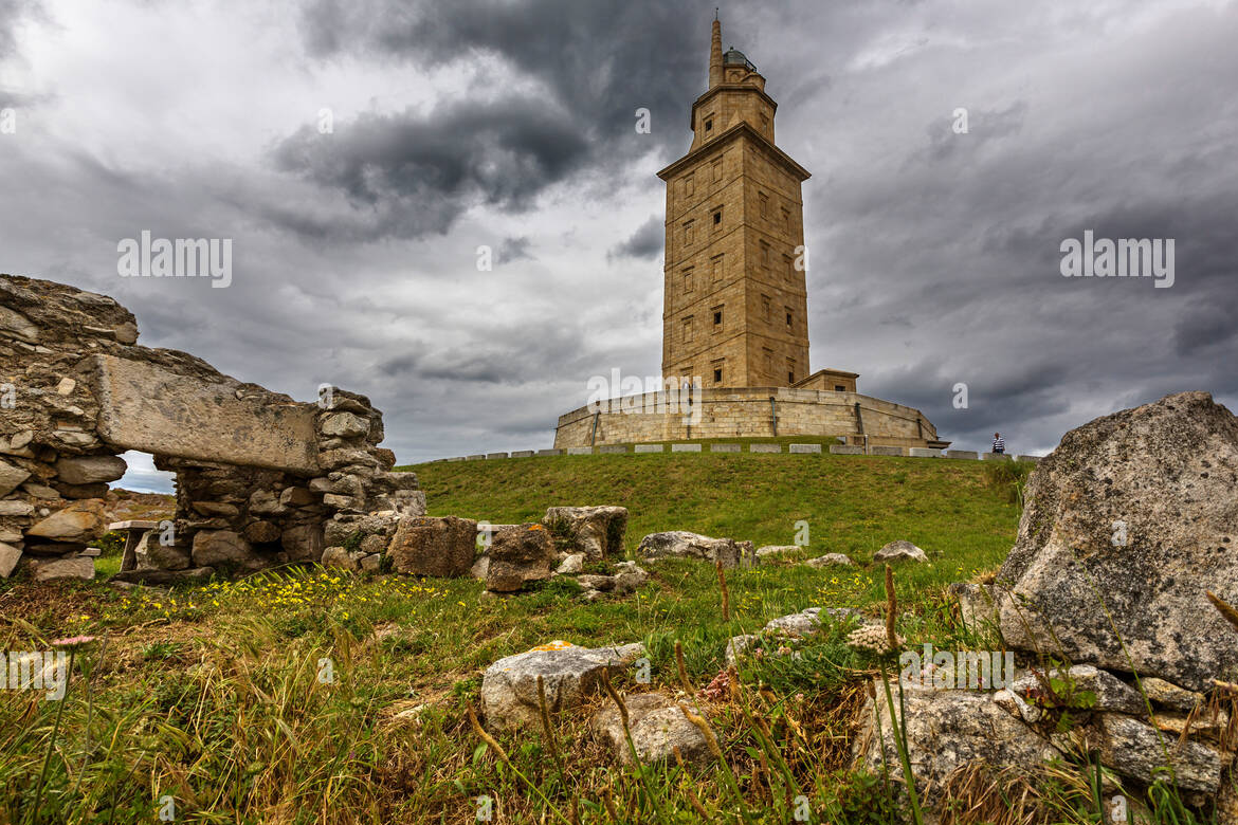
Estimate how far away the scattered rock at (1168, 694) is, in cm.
236.9
